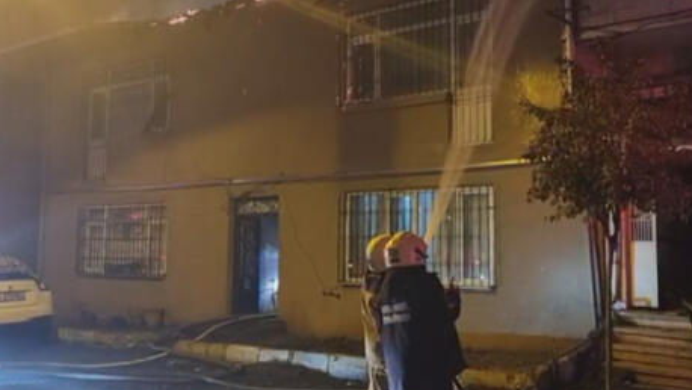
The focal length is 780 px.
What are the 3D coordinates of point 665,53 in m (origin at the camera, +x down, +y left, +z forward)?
(-1.89, -4.28, 10.00)

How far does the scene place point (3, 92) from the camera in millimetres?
20464

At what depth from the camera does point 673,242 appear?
10495mm

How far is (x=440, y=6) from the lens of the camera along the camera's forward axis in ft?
38.5

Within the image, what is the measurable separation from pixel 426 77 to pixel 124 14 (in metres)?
14.2

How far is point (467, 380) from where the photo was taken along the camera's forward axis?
9.46 m

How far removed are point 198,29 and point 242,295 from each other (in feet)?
16.8

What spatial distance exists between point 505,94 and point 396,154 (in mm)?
2119

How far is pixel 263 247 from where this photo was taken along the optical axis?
14957mm

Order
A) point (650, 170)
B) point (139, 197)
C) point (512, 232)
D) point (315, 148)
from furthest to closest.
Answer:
point (139, 197), point (315, 148), point (512, 232), point (650, 170)

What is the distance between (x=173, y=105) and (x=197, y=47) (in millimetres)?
1256

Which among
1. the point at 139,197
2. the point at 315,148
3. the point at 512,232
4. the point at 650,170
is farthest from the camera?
the point at 139,197

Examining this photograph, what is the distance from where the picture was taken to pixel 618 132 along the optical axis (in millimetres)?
7533

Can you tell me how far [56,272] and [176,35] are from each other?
20.0 ft

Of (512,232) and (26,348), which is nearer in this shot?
(512,232)

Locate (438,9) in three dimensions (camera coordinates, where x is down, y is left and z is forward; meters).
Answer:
(-2.83, -1.42, 11.76)

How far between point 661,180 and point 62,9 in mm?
18969

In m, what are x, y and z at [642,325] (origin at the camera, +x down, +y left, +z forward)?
(1.65, -3.72, 9.50)

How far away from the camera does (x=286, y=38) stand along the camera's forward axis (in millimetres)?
13736

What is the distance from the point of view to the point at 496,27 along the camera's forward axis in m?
10.9

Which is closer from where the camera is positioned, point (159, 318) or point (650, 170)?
point (650, 170)

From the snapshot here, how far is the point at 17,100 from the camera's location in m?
20.5

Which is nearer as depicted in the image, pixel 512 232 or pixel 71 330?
pixel 512 232
